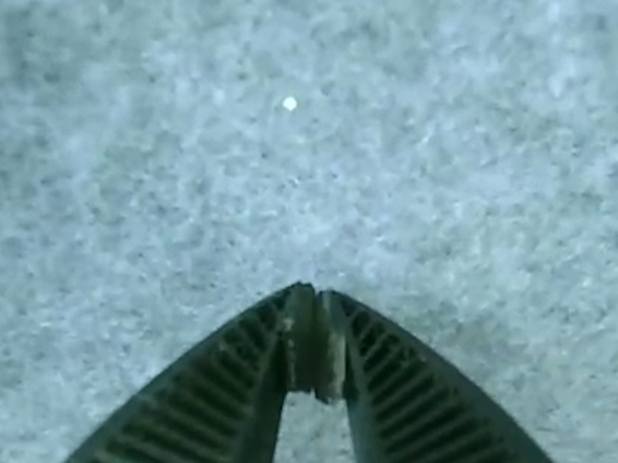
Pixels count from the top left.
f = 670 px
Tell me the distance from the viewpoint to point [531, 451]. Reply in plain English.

Seen from the camera, point [531, 451] lies at a depth of 8.5 centimetres.

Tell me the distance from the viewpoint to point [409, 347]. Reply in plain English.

Seen from the camera, point [409, 347] lies at a depth of 10.4 centimetres.

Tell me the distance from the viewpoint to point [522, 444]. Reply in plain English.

Seen from the camera, point [522, 444] lies at a depth of 8.6 centimetres.

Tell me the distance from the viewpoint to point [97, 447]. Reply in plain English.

Seen from the camera, point [97, 447] lies at a depth of 9.3 centimetres.

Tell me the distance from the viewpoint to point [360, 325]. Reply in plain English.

Seen from the camera, point [360, 325] lies at a depth of 11.0 centimetres.

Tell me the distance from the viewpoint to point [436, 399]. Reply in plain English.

Seen from the camera, point [436, 399] lies at a depth of 9.3 centimetres.

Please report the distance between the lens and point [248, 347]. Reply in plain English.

Point [248, 347] sits 10.7 centimetres from the camera.

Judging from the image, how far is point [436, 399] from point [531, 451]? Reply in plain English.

The distance of point [436, 399] from point [531, 451] is about 1.4 centimetres.

